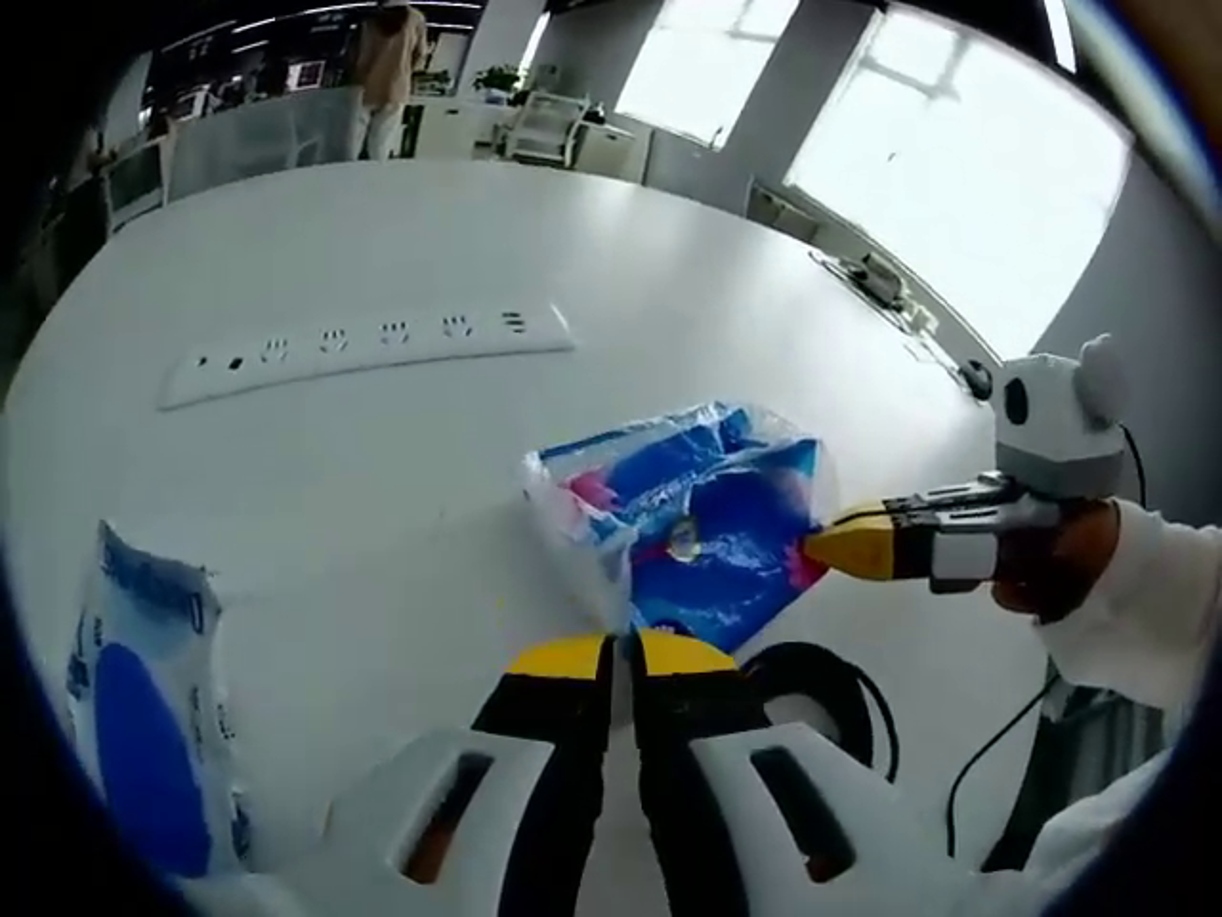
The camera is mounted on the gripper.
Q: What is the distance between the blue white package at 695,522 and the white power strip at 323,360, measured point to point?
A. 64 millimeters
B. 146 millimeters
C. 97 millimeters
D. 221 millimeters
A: D
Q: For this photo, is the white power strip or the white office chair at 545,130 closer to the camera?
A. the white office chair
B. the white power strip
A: B
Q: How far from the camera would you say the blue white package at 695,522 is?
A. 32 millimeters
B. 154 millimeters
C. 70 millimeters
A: B
